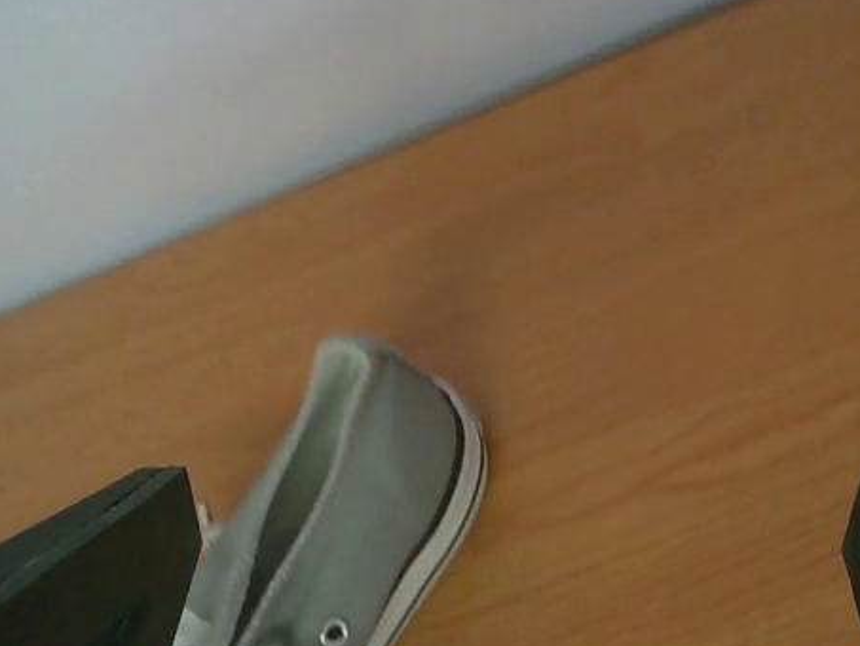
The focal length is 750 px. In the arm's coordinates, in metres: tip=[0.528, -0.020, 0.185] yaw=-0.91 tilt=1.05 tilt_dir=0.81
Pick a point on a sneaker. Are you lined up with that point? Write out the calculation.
Sneaker: pixel (310, 584)
Going straight down, the gripper lands at: (655, 641)
Error right in the picture: about -0.092 m
Error up in the picture: about 0.010 m
Picture right, in the arm's axes = (cos(yaw), sin(yaw)) = (cos(-0.91), sin(-0.91)) = (0.614, -0.790)
Picture up, in the arm's axes = (-sin(yaw), cos(yaw)) = (0.790, 0.614)
Move = error right * picture right + error up * picture up = -0.092 * (0.614, -0.790) + 0.010 * (0.790, 0.614) = (-0.049, 0.079) m
Goal = tip + move = (0.528, -0.020) + (-0.049, 0.079) = (0.479, 0.059) m
Length of the move = sqrt((-0.049)^2 + 0.079^2) = 0.093 m
Lined up (within 0.02 m)? 0.093 >= 0.02, so no
